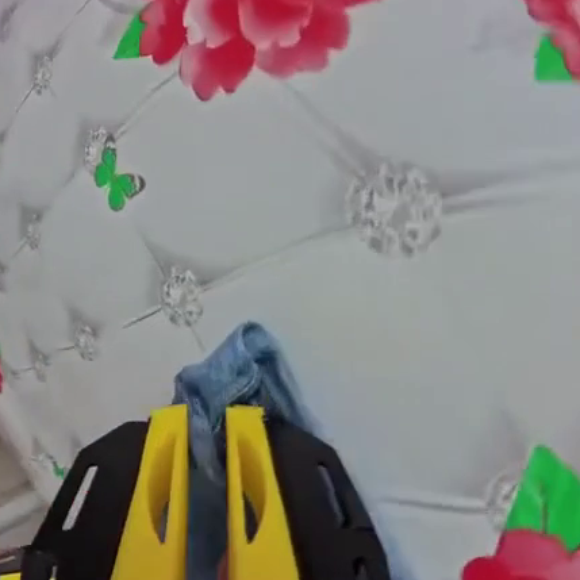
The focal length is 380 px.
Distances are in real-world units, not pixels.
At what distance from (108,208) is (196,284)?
0.09 m

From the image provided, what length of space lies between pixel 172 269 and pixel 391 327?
0.412 feet

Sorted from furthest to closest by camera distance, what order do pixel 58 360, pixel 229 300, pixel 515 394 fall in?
pixel 58 360
pixel 229 300
pixel 515 394

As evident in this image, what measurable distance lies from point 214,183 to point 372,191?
80 millimetres

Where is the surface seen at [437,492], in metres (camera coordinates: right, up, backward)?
(0.068, -0.080, -0.146)

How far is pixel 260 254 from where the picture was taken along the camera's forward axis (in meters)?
0.18

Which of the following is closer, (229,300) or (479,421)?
(479,421)

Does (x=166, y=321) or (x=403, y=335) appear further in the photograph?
(x=166, y=321)

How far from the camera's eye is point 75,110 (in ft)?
0.81

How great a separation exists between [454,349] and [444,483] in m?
0.06

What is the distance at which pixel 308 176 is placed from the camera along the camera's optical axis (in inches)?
6.64

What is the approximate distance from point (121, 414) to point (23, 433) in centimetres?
28.5

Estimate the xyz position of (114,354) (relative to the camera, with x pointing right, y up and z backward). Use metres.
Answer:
(-0.128, -0.043, -0.258)

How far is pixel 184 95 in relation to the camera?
197 millimetres

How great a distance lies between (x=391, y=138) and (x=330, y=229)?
4.4 cm

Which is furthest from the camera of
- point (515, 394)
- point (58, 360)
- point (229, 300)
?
point (58, 360)

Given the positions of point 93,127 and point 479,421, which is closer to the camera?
point 479,421

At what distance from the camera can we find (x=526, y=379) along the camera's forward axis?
129 millimetres

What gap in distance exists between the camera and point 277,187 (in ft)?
0.58

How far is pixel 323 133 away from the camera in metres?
0.16

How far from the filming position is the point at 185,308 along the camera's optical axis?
214mm

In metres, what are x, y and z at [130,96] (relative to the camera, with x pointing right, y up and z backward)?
(-0.088, 0.126, -0.218)

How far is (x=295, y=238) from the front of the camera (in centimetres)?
17.5
